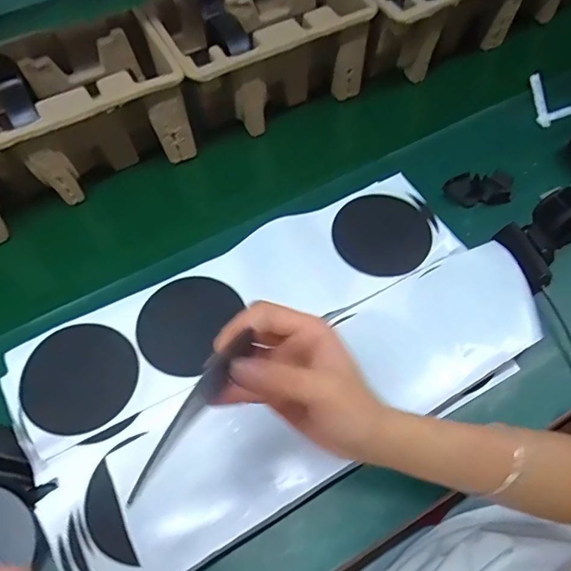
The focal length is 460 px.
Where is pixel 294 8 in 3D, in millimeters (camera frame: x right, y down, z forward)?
(15, -331, 599)

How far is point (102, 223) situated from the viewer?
0.65 metres

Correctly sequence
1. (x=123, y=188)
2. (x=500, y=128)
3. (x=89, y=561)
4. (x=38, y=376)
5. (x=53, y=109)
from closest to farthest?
1. (x=89, y=561)
2. (x=38, y=376)
3. (x=53, y=109)
4. (x=500, y=128)
5. (x=123, y=188)

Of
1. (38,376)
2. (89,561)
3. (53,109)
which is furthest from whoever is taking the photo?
(53,109)

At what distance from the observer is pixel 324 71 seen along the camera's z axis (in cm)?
60.0

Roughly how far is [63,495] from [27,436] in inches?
2.24

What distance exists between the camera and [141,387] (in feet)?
1.26

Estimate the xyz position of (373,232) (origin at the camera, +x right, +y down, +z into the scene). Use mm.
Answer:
(102, -59, 526)

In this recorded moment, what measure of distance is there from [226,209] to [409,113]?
286mm

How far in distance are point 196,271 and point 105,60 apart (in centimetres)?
28.5

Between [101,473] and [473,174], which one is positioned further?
[473,174]

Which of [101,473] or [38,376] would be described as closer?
[101,473]

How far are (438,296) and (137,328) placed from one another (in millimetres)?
271

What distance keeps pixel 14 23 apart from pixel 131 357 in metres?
0.69

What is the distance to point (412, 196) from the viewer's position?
1.537 feet

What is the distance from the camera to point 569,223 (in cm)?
41.3

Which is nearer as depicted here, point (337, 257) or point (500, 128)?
point (337, 257)

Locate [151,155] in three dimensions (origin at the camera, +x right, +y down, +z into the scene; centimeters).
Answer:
(-16.0, -15.4, 60.3)

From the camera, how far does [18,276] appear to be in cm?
64.8

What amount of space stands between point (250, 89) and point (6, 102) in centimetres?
23.9

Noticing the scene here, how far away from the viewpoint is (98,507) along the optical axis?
33.7 cm

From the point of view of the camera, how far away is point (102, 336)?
41.2 cm

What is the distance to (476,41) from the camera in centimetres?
65.2
